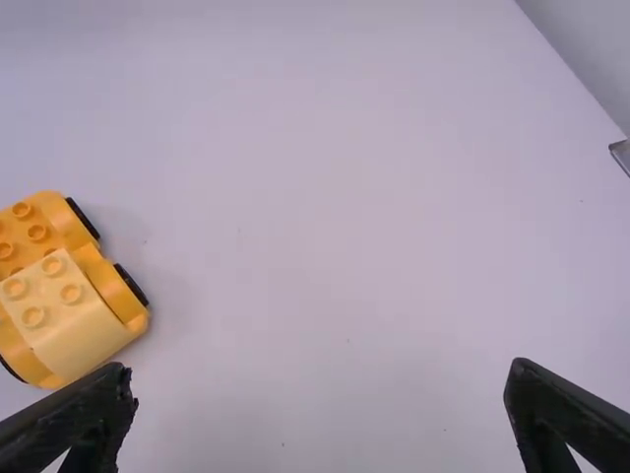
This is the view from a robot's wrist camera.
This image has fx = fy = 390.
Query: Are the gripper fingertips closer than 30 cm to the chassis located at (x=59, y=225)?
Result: Yes.
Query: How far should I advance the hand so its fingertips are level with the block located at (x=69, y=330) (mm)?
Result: 60 mm.
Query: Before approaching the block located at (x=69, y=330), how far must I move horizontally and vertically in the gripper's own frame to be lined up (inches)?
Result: 4.2 in left / 1.3 in down.
